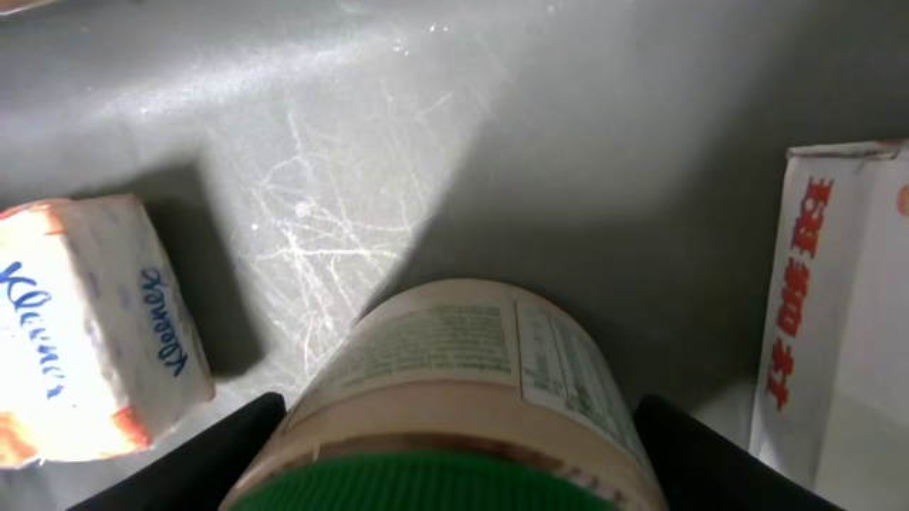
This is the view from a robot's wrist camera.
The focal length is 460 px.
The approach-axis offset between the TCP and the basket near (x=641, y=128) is 0.029 m.
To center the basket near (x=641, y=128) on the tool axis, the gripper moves 0.040 m to the right and 0.054 m up.
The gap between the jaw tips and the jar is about 0.030 m.
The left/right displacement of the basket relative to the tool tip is 0.040 m to the right.
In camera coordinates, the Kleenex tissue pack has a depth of 0.087 m.
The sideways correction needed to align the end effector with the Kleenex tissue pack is 0.070 m to the left.
